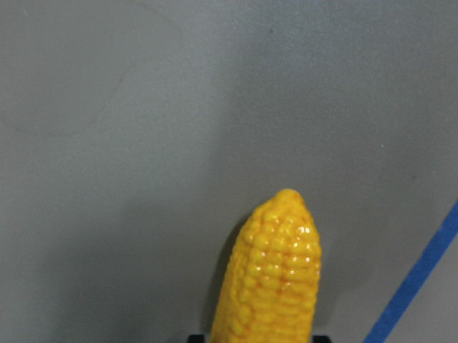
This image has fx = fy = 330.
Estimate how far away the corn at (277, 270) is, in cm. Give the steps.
True size ~ 3.7 cm
Edges: (228, 262), (320, 277)
Apparent size = sqrt((320 - 228)**2 + (277 - 262)**2) = 93 px
Distance from the camera = focal length * true size / apparent size = 330 * 3.7 / 93 = 13.1 cm
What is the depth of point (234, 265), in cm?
13.5
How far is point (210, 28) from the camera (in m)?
0.142
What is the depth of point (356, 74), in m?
0.148
